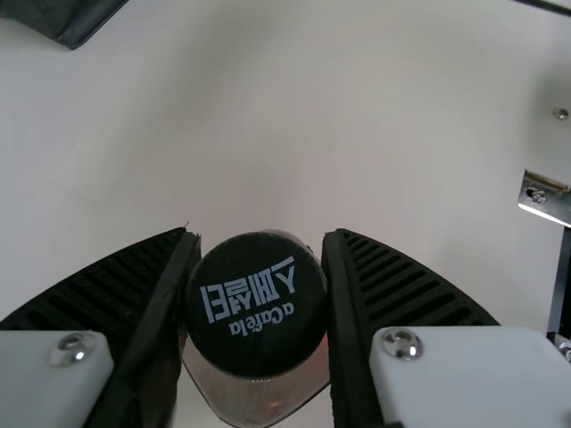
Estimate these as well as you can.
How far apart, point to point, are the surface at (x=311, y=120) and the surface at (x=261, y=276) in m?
0.240

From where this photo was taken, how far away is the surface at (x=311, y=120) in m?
0.316

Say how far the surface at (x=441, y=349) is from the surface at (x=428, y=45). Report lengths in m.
0.372

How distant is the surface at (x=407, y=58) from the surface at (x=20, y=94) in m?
0.370

